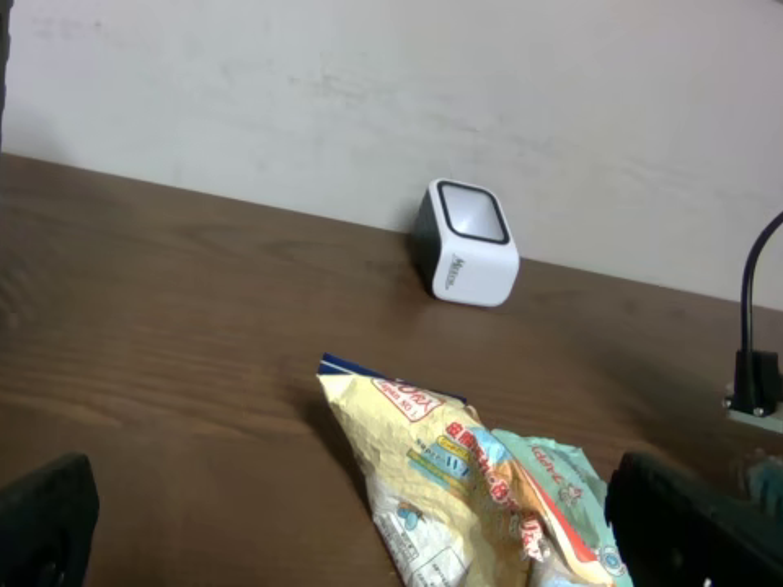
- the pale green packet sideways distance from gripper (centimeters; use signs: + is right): +10.7
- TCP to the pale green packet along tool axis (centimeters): 12.1
